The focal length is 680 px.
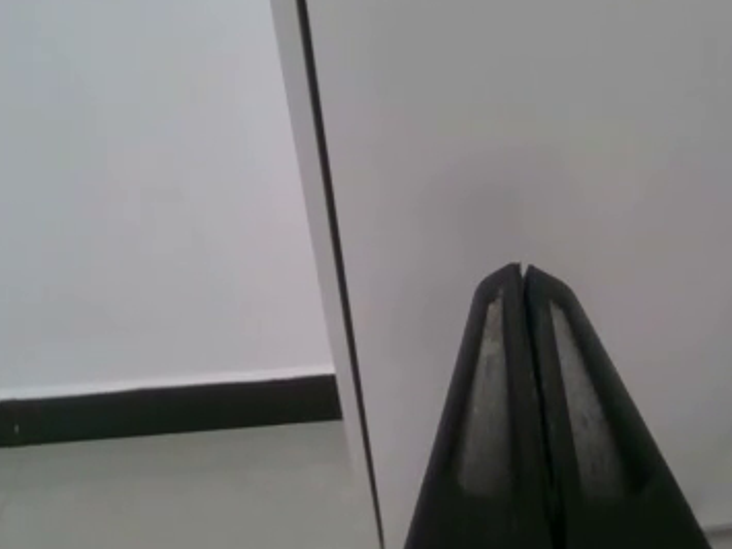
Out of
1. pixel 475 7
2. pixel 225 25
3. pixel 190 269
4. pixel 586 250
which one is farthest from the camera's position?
pixel 190 269

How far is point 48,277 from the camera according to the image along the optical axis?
61.1cm

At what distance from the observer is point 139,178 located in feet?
1.813

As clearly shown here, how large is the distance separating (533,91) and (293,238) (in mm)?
367

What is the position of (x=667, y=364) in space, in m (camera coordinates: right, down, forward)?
(0.155, 0.046, 0.328)

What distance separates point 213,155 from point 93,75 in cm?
9.2

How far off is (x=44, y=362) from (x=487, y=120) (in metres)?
0.563

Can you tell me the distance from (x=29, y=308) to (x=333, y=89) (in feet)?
1.621

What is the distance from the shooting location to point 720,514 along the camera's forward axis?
0.452 m

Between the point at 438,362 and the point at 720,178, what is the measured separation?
5.78 inches

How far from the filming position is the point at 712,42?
0.227 metres

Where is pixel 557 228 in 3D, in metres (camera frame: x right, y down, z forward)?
(0.079, -0.019, 0.272)

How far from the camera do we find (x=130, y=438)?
71.8cm

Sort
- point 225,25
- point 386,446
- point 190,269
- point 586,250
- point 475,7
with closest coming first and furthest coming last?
point 475,7 → point 586,250 → point 386,446 → point 225,25 → point 190,269

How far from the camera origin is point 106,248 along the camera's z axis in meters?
0.593

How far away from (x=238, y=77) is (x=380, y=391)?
0.279 m

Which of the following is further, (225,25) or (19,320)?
(19,320)

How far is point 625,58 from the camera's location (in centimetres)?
23.0

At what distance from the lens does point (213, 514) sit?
64.6cm

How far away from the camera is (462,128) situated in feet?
0.799

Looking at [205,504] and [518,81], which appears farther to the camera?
[205,504]

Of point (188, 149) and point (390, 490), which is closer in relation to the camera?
point (390, 490)

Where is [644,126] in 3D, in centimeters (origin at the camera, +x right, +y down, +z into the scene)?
(10.5, -5.6, 24.6)
